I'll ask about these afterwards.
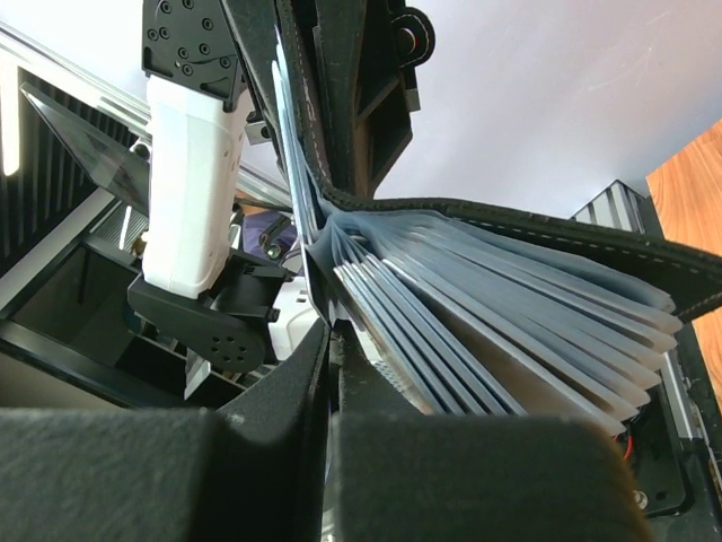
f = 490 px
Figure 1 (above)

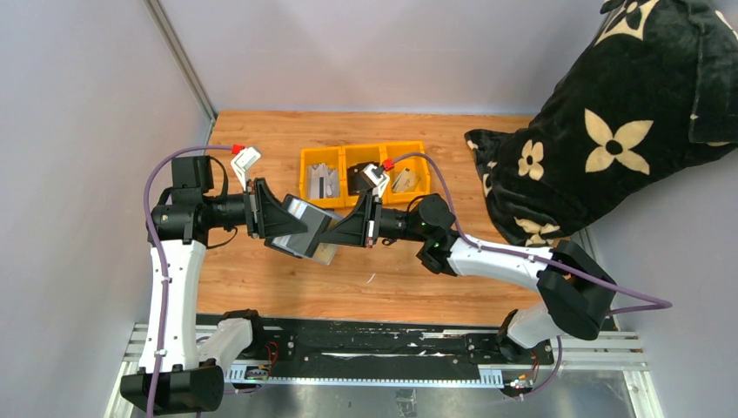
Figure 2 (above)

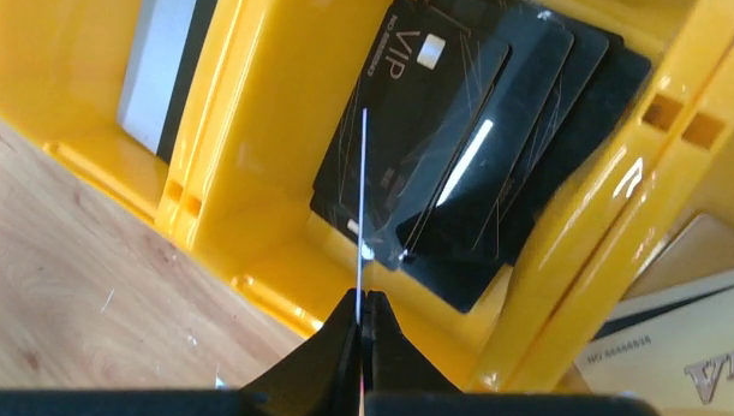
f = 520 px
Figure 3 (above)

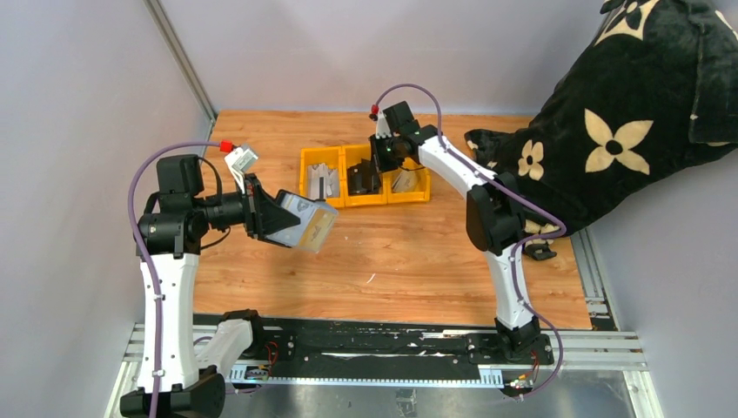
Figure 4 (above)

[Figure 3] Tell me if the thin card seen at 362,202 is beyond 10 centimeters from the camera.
Yes.
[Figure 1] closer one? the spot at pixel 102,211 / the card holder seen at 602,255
card holder seen at 602,255
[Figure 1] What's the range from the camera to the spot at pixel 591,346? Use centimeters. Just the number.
9.0
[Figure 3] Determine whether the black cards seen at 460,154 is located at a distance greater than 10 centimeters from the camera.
Yes.
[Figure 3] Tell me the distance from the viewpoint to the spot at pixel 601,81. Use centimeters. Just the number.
17.6
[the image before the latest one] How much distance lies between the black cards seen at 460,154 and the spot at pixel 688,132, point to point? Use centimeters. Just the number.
9.1
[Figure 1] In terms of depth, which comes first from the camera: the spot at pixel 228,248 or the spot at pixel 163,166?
spot at pixel 163,166
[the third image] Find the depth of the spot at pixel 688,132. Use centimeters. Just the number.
11.3
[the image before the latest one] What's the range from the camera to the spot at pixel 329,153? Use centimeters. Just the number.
22.8
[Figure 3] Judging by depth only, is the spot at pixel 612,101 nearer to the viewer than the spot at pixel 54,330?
Yes.
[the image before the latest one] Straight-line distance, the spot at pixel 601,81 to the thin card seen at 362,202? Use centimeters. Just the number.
10.2
